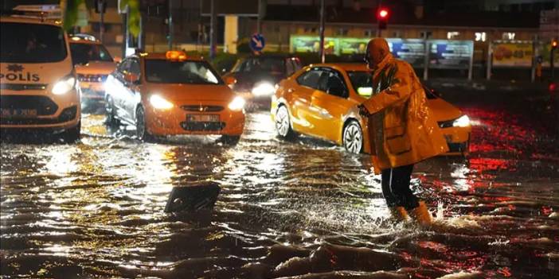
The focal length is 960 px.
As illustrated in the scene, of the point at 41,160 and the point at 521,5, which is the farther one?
the point at 521,5

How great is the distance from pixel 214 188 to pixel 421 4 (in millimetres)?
60093

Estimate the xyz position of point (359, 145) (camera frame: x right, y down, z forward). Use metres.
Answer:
(1.23, 0.10, 14.70)

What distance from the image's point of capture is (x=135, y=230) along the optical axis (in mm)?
8711

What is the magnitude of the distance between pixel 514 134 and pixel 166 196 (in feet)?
36.1

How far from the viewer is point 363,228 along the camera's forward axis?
885 centimetres

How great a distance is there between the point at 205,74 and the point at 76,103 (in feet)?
8.89

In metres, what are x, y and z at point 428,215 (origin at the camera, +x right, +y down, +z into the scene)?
(1.40, 0.72, 9.01)

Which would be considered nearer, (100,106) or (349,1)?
(100,106)

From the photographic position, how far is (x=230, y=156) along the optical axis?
47.5 ft

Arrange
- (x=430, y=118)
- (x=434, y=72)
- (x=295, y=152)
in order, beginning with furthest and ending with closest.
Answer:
(x=434, y=72) → (x=295, y=152) → (x=430, y=118)

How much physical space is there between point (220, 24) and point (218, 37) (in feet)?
4.25

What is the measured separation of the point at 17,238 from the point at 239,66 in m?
19.5

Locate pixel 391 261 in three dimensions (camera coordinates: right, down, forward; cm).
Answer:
(89, 96, 756)

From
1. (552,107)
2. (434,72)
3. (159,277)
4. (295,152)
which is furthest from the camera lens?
(434,72)

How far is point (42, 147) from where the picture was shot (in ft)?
49.6

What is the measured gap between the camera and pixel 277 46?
53.8 metres

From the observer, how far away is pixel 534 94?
38406 millimetres

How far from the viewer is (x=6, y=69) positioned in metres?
14.7

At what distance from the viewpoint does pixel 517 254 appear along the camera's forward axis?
25.9 feet

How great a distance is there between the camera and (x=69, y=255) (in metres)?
7.72

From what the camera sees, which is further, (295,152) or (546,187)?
(295,152)

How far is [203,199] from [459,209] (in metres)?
2.68
